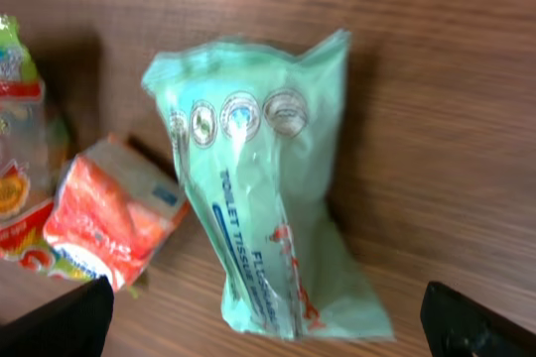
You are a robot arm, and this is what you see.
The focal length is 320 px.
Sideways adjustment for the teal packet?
0.005m left
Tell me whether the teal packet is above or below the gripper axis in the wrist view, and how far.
0.052m up
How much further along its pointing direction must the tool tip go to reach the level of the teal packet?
about 0.024m
